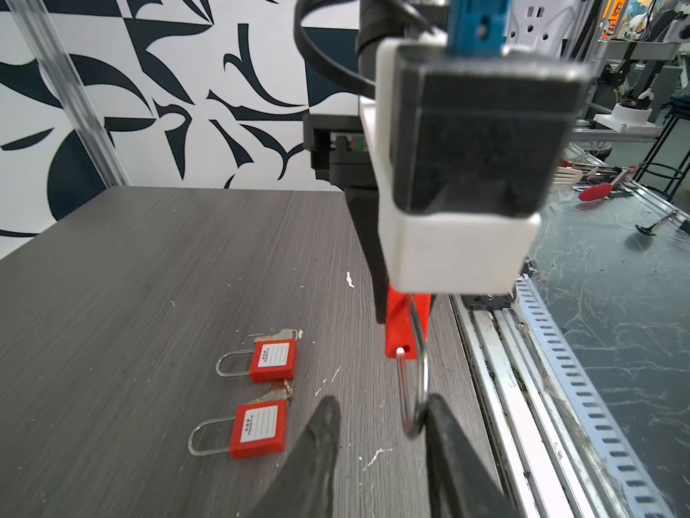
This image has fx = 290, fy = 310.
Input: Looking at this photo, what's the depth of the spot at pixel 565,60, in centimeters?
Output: 4.1 centimeters
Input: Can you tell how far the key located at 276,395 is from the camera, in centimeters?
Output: 33.2 centimeters
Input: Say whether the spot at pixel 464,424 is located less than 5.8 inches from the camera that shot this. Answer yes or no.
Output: no
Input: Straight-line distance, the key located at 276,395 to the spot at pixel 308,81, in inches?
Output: 22.1 inches
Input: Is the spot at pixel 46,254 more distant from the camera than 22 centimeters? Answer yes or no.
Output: yes
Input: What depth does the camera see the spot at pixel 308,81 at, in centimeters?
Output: 60.9 centimeters
